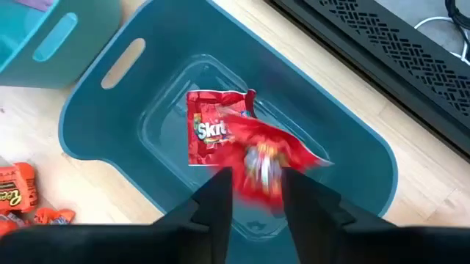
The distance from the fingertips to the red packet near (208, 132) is 11.8 centimetres.
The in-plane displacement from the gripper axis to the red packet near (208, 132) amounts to 3.7 centimetres to the left and 2.0 centimetres down.
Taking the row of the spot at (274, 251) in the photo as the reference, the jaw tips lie above it.
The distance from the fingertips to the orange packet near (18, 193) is 26.4 centimetres.
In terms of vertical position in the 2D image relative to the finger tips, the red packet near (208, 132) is further up.
